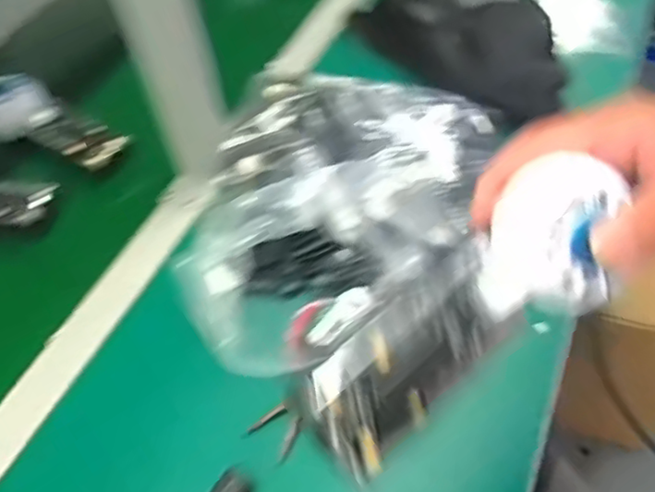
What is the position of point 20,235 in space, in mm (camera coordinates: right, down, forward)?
(-281, -10, 611)

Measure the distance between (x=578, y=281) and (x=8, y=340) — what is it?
1.659ft

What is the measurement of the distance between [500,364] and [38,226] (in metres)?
0.440

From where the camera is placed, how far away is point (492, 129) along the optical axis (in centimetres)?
63.3

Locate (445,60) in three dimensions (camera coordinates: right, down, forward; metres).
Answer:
(0.128, -0.199, 0.691)

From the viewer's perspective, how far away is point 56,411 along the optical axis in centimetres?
51.1

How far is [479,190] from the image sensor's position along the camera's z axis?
301mm

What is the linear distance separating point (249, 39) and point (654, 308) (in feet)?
2.329

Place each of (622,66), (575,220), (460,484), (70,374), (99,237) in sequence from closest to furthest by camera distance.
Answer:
(575,220), (70,374), (460,484), (99,237), (622,66)

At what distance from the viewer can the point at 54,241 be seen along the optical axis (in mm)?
621

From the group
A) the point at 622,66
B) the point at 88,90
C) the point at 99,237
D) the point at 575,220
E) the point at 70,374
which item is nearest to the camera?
the point at 575,220

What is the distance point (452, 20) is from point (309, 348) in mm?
378

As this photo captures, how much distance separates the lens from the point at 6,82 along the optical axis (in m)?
0.702

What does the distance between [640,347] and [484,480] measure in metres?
0.600

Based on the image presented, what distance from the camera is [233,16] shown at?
0.969 metres

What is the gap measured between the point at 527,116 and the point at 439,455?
33.9cm

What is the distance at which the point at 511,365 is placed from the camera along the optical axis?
561 millimetres

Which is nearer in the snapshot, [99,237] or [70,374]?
[70,374]

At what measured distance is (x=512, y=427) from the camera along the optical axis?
0.569m

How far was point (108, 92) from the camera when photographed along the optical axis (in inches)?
33.01

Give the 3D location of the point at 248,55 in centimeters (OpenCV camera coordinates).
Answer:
(-11.9, -29.2, 100.1)

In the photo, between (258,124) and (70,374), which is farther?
(258,124)

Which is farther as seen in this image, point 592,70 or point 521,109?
point 592,70
